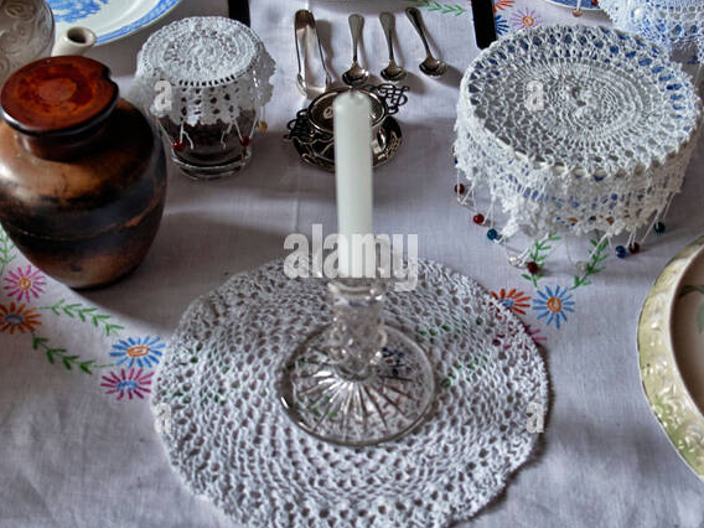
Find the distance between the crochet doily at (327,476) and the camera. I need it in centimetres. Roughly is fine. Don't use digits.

Ninety-two centimetres

